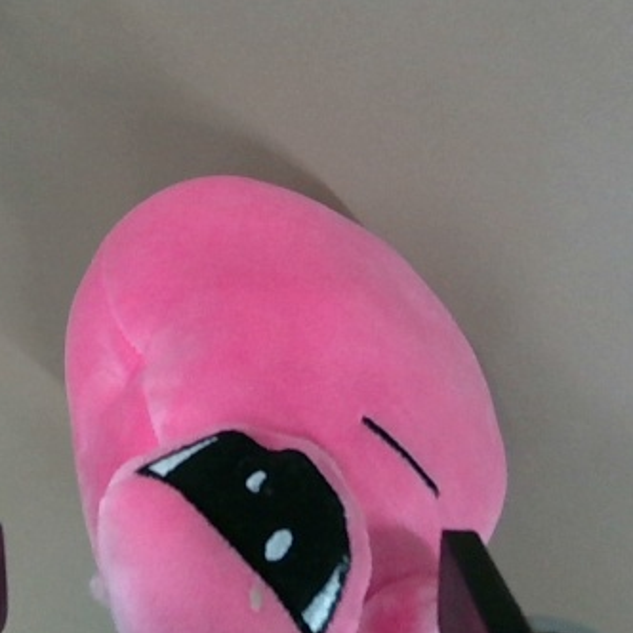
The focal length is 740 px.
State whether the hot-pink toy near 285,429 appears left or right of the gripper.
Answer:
right
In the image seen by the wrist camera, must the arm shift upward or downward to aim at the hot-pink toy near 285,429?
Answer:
up
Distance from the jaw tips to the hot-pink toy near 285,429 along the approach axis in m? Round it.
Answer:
0.03 m
